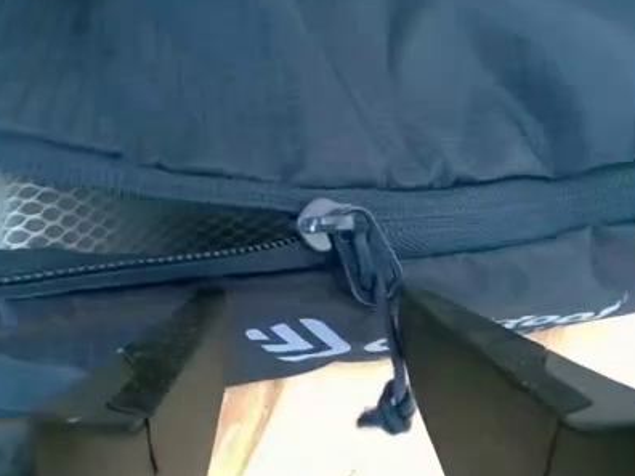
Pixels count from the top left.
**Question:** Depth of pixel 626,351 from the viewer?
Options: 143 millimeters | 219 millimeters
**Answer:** 219 millimeters

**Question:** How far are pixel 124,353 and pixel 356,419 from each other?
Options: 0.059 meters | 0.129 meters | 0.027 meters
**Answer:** 0.129 meters

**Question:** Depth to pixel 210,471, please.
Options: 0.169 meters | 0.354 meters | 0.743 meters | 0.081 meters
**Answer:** 0.169 meters

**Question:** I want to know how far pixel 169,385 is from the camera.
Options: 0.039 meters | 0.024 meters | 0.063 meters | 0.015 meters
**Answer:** 0.063 meters

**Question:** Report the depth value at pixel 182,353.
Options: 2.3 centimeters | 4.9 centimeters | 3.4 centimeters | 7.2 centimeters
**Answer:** 7.2 centimeters

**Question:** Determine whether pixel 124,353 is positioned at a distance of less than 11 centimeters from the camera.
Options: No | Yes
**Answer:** Yes

